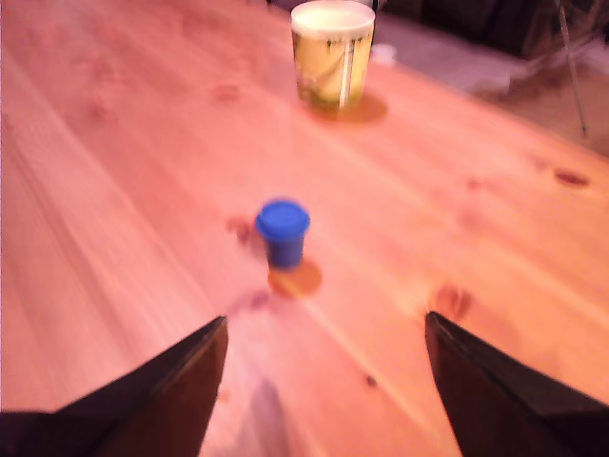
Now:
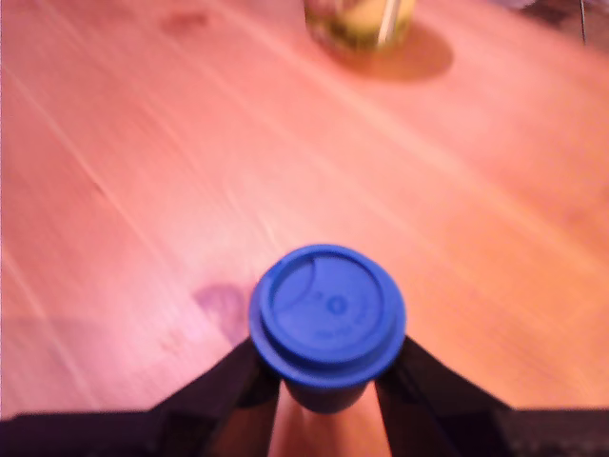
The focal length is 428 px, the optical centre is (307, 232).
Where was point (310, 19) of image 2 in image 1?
[300, 91]
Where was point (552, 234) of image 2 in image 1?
[421, 200]
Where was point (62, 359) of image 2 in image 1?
[162, 247]
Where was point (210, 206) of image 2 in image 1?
[235, 187]
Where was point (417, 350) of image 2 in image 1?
on the gripper
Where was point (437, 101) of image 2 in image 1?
[371, 135]
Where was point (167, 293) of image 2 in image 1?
[212, 223]
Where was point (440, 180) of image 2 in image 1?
[363, 175]
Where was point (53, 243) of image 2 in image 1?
[156, 202]
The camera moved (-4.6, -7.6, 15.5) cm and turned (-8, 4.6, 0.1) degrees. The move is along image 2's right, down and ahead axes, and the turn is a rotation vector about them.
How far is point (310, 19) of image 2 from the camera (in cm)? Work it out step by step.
Match in image 1: (300, 91)
Lens distortion: small
With the camera's turn undone = (300, 91) rotated by (8, -4.6, -0.1) degrees = (264, 20)
Disparity in x = 264 - 310 = -46 px
Pixels from centre = 264 - 307 = -43 px
Depth = (focal length * move right - pixels from centre * move ahead) / disparity = (428 * (-4.6) - (-43) * 15.5) / (-46) = (-1968.8 - (-666.5)) / (-46) = -1302.3 / (-46) = 28.3 cm
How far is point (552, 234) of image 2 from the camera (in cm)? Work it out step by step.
Match in image 1: (421, 200)
Lens distortion: small
With the camera's turn undone = (421, 200) rotated by (8, -4.6, -0.1) degrees = (387, 140)
Disparity in x = 387 - 552 = -165 px
Pixels from centre = 387 - 307 = 80 px
Depth = (focal length * move right - pixels from centre * move ahead) / disparity = (428 * (-4.6) - 80 * 15.5) / (-165) = (-1968.8 - 1240) / (-165) = -3208.8 / (-165) = 19.4 cm
